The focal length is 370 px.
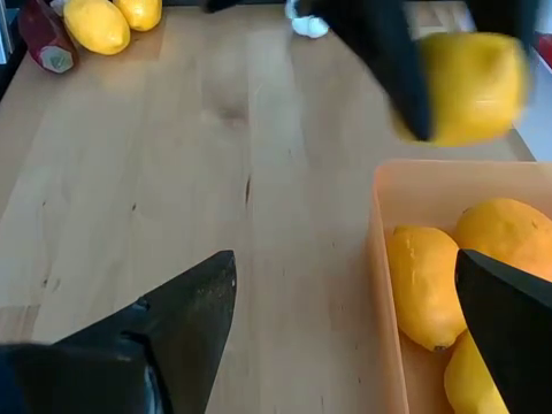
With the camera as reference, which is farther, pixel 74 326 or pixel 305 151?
pixel 305 151

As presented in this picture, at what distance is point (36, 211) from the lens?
30.6 cm

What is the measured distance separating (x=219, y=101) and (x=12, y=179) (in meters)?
0.19

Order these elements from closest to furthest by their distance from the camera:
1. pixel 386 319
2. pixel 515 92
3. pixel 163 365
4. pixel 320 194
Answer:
pixel 163 365, pixel 515 92, pixel 386 319, pixel 320 194

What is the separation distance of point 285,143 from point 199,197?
0.09 m

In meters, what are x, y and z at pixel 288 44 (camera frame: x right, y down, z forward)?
(0.014, -0.187, 0.427)

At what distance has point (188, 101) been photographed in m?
0.38

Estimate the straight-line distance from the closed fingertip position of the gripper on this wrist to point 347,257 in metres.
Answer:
0.17

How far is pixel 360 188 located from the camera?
0.31m

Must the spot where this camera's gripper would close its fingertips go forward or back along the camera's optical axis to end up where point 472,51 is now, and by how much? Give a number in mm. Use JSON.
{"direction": "forward", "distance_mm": 29}

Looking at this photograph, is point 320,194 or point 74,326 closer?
point 74,326

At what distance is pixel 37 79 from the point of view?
1.324 feet

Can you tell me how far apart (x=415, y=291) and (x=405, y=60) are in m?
0.13

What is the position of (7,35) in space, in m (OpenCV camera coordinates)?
(-0.289, -0.186, 0.429)

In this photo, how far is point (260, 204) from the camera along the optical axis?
0.986 feet

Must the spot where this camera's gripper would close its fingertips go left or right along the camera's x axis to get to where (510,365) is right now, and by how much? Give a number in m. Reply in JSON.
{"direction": "right", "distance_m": 0.031}

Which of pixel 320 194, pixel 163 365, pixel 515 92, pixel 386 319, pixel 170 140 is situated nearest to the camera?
pixel 163 365

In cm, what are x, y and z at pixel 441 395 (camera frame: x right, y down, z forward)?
(9.8, 11.2, 21.2)

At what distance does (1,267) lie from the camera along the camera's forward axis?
11.00 inches

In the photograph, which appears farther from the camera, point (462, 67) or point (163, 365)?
point (462, 67)

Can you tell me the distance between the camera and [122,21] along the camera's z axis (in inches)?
16.29

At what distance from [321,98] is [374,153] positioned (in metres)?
0.09

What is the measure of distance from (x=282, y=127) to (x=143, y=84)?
0.16m

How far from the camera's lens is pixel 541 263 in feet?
0.67

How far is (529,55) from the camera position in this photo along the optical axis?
0.14 metres

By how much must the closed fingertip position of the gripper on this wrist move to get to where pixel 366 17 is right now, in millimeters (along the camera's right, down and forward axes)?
(14, -91, 32)
